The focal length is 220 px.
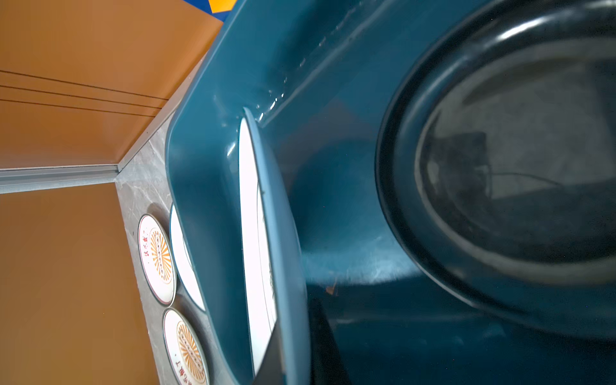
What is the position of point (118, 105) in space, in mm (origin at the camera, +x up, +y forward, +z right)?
(134, 384, -324)

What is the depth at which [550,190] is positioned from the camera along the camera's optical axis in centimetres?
10.3

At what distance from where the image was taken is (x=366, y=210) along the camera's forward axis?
16.6 centimetres

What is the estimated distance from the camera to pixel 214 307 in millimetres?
209

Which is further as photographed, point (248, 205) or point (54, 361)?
point (54, 361)

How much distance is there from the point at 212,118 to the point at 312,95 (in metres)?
0.10

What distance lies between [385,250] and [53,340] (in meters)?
0.78

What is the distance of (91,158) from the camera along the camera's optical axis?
562 mm

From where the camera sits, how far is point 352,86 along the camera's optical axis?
0.16 meters

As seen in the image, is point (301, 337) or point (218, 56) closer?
point (301, 337)

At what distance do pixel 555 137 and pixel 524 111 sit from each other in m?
0.02

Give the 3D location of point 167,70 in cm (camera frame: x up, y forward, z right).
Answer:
(16.7, 33.3, -20.5)

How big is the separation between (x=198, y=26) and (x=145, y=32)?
0.202ft

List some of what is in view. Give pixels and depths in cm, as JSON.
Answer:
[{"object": "black plate", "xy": [500, 167], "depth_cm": 11.2}]

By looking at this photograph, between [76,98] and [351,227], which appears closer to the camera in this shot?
[351,227]

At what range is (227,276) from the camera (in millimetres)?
227

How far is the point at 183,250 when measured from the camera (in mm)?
377

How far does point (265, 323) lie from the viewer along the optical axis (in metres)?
0.19
